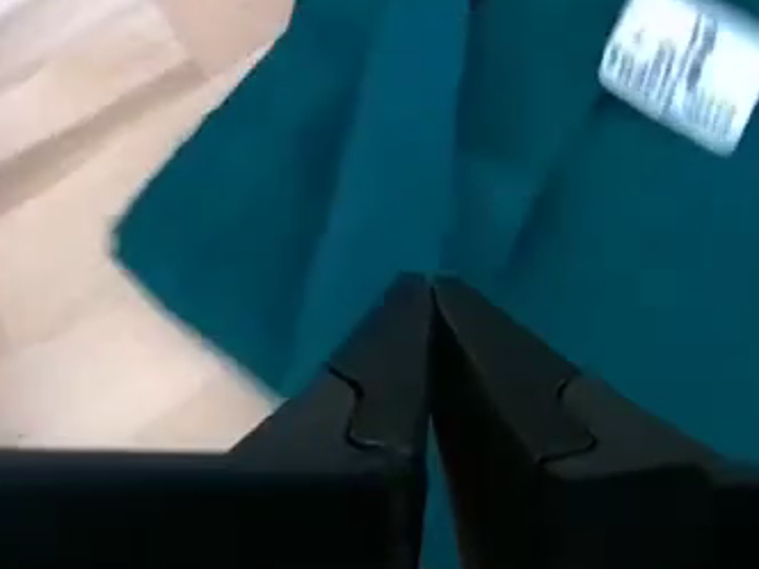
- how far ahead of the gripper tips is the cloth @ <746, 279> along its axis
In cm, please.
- 10.3 cm
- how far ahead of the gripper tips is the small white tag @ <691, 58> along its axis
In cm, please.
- 14.0 cm
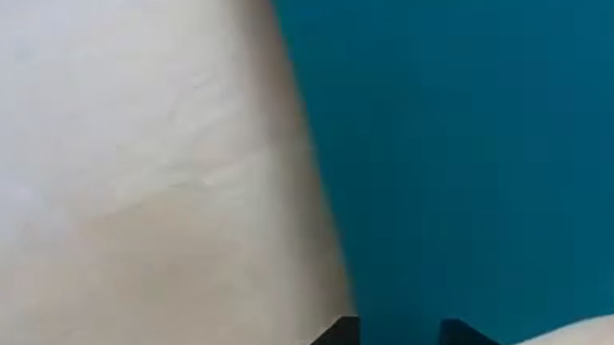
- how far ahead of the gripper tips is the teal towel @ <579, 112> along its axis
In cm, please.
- 6.4 cm
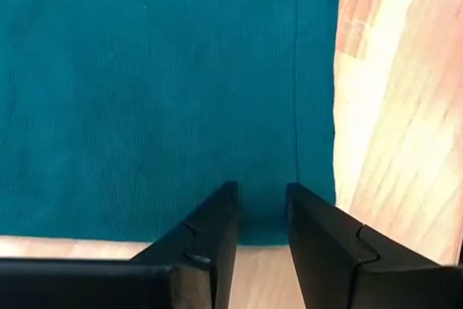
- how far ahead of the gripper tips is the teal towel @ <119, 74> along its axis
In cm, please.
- 1.9 cm
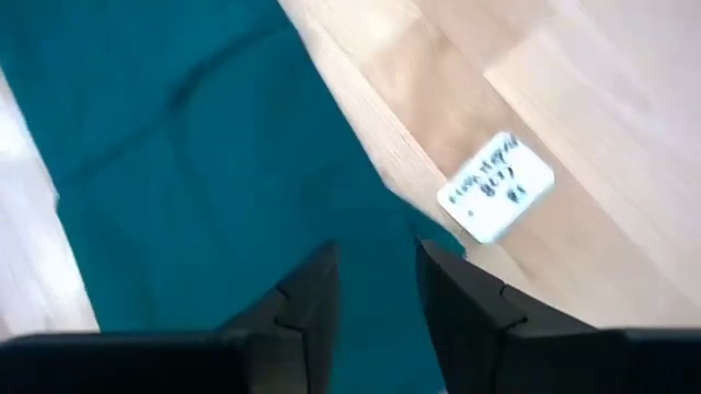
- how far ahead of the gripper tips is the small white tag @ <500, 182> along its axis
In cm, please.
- 7.6 cm
